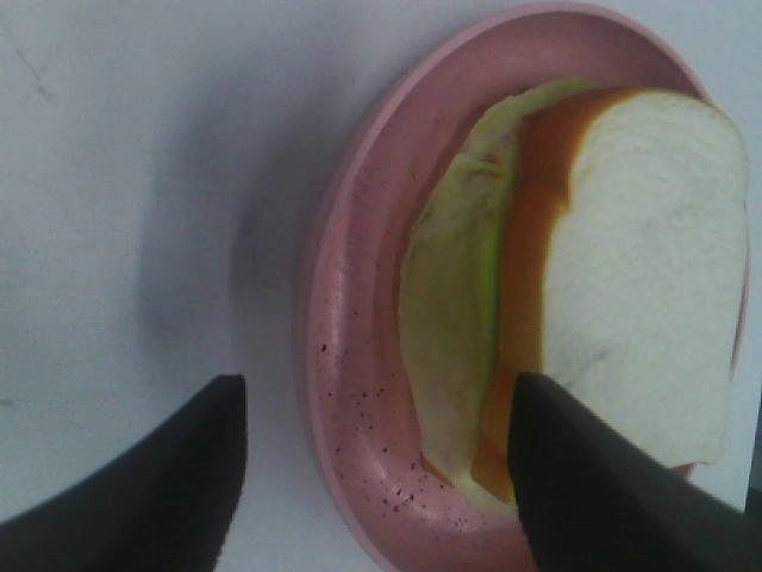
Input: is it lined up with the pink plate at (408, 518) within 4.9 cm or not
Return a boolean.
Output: false
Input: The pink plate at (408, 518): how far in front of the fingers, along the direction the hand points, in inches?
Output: 2.7 in
